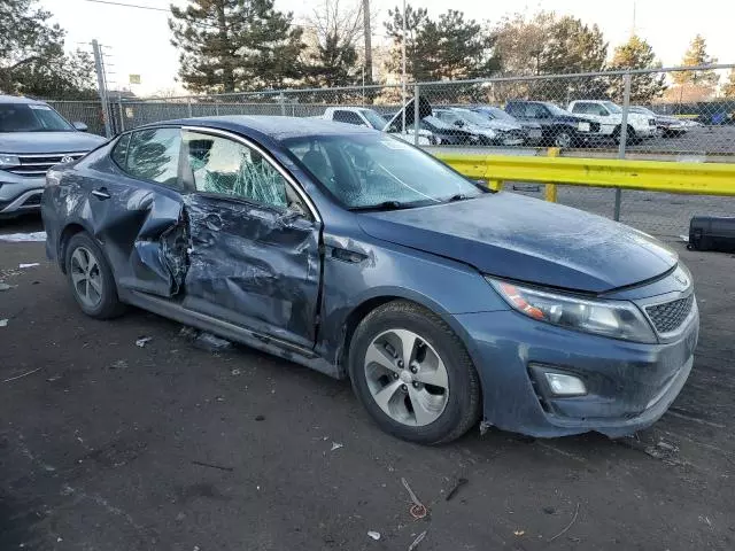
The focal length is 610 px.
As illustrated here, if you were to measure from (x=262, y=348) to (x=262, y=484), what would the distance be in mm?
1028

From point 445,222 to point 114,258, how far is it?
2571 mm

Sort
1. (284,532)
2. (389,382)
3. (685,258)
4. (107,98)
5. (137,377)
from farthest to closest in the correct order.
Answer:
1. (107,98)
2. (685,258)
3. (137,377)
4. (389,382)
5. (284,532)

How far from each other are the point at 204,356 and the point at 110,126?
15.7m

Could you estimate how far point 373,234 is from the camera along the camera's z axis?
10.0 ft

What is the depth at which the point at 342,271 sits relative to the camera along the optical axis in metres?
3.12

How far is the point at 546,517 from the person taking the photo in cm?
251

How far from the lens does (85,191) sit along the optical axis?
4.58 meters

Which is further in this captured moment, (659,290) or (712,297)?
(712,297)

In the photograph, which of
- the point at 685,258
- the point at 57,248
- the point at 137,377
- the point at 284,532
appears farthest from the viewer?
the point at 685,258

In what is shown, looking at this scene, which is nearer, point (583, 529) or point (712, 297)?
point (583, 529)

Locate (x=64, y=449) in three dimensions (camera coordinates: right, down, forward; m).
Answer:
(-1.50, 0.86, 3.02)

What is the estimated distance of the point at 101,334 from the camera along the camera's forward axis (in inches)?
179

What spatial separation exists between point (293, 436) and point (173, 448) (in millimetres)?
591

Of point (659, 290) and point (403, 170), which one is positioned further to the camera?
point (403, 170)

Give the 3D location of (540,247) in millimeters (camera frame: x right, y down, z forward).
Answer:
(814, -133, 2863)

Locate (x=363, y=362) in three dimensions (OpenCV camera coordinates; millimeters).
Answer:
(-20, 442, 3100)

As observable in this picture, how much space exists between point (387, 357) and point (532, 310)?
0.77 m

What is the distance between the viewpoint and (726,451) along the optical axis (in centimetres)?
295

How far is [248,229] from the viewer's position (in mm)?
3514

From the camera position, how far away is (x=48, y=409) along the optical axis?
3424mm

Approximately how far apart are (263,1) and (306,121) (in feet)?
121

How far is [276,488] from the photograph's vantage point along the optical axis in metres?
2.70
